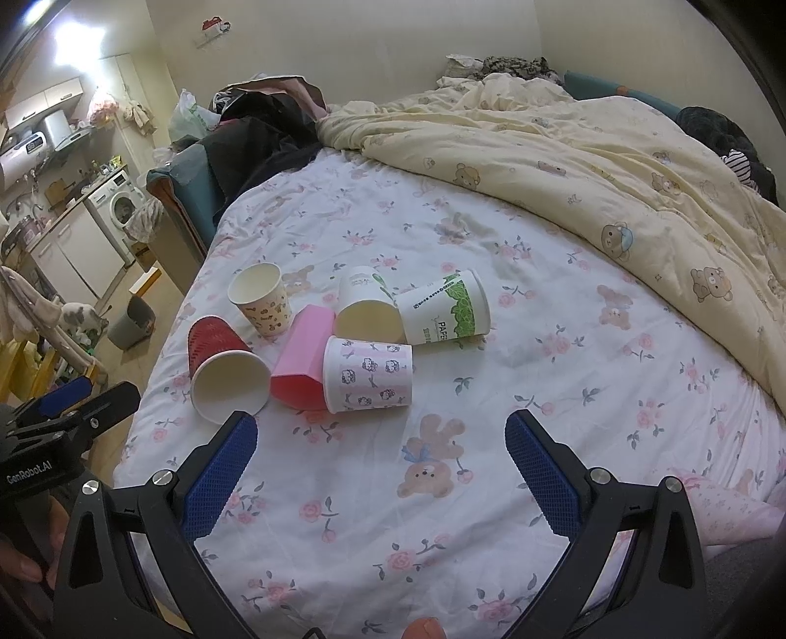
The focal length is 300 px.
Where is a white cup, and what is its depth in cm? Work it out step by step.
Position in the image: (446, 309)
Edge pixels: (403, 321), (486, 299)
Size in pixels = sqrt((486 - 403)^2 + (321 - 299)^2) = 86 px
True size: about 8.1 cm
Depth = focal length * true size / size in pixels = 300 * 8.1 / 86 = 28.3 cm
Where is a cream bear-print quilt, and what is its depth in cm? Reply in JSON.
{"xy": [361, 522], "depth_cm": 20.5}
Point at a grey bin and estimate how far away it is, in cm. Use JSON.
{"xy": [137, 322], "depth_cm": 116.3}
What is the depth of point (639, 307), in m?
0.264
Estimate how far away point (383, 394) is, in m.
0.243
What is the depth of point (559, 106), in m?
0.625
